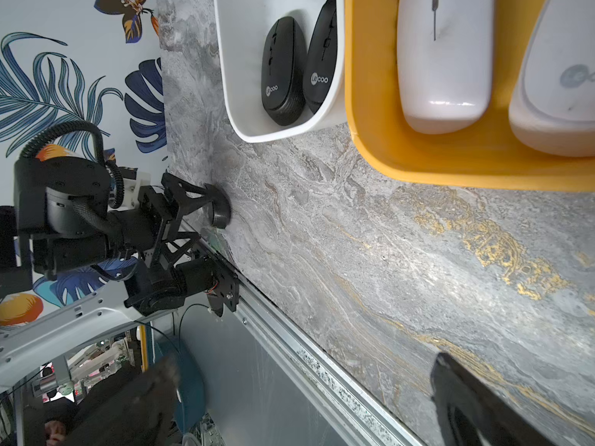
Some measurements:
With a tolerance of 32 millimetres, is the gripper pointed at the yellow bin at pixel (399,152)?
No

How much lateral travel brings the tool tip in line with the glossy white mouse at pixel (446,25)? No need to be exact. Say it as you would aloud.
Right: seventy-nine millimetres

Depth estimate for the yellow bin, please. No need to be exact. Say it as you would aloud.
One hundred seventy-two millimetres

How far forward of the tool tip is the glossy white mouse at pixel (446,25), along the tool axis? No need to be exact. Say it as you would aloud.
One hundred twenty millimetres

